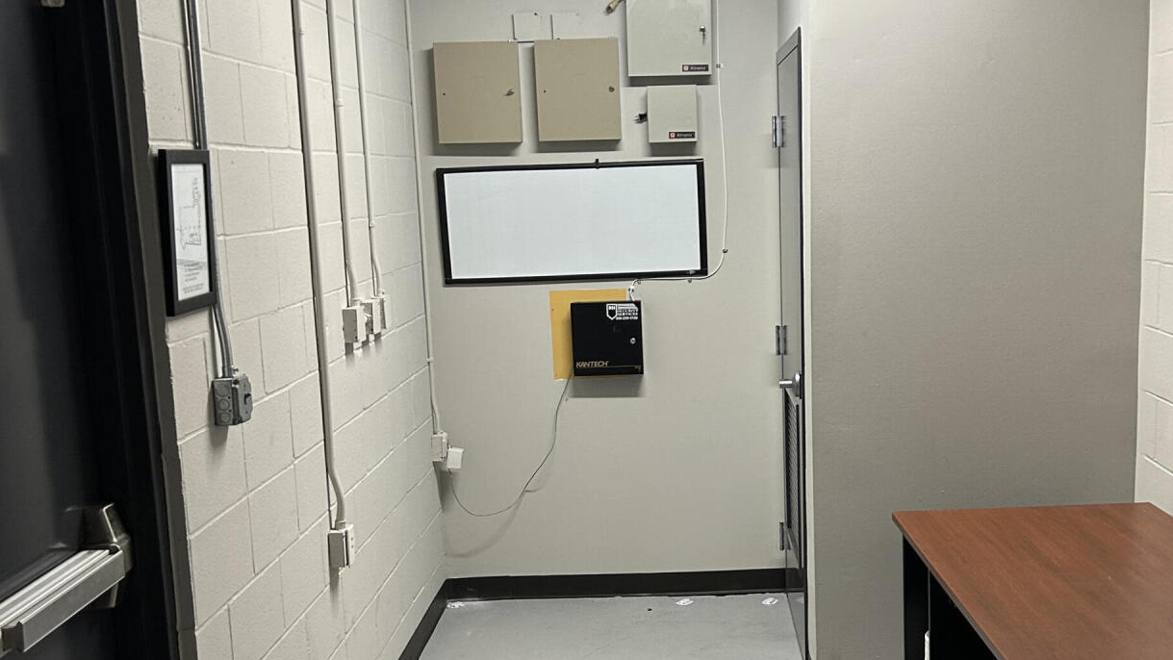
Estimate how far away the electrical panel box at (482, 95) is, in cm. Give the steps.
Endpoints: (477, 41), (477, 149)
Actual size ~ 42.6 cm
Apparent size = 149 - 41 = 108 px
Focal length ~ 1440 px
Depth = focal length * actual size / apparent size = 1440 * 42.6 / 108 = 568.0 cm
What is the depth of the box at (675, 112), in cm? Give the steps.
Endpoints: (672, 85), (672, 146)
Actual size ~ 24.1 cm
Apparent size = 146 - 85 = 61 px
Depth = focal length * actual size / apparent size = 1440 * 24.1 / 61 = 568.9 cm
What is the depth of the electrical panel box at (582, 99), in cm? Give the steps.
Endpoints: (577, 39), (577, 147)
Actual size ~ 42.7 cm
Apparent size = 147 - 39 = 108 px
Depth = focal length * actual size / apparent size = 1440 * 42.7 / 108 = 569.3 cm
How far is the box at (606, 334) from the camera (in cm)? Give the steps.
Endpoints: (606, 300), (606, 377)
Actual size ~ 31.4 cm
Apparent size = 377 - 300 = 77 px
Depth = focal length * actual size / apparent size = 1440 * 31.4 / 77 = 587.2 cm
